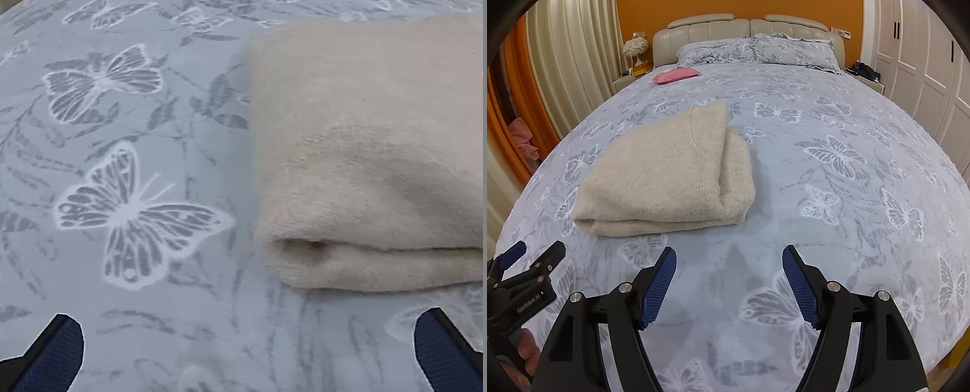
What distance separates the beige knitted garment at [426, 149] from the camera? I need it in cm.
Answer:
17.5cm.
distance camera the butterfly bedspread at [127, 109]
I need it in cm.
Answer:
33.2cm.
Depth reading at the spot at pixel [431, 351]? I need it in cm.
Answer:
9.5cm.
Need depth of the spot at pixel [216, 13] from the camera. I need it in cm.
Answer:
48.2cm.
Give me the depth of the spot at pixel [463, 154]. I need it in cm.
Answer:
17.7cm.
